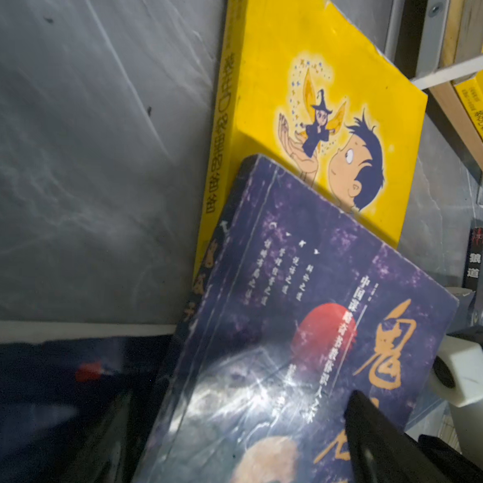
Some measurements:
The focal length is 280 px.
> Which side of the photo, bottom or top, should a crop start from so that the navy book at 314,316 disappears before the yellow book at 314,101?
bottom
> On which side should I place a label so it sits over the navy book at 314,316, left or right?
right
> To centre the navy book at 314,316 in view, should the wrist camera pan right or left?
right
